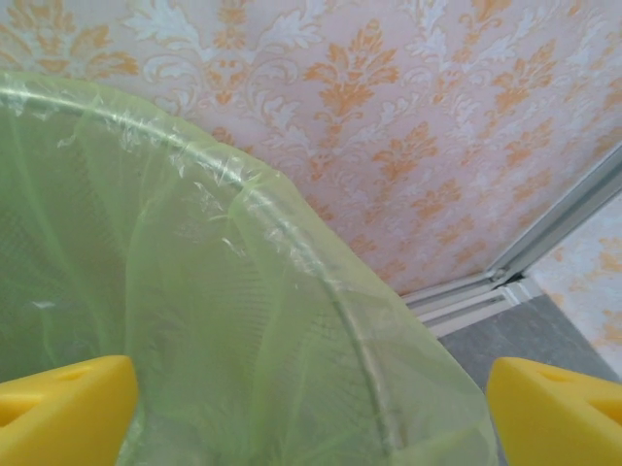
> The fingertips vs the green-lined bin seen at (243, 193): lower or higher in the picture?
lower
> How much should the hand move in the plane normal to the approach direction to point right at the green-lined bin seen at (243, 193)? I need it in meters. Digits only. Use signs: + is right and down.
[-0.024, -0.026]
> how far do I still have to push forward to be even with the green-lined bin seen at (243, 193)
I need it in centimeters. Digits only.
5.7
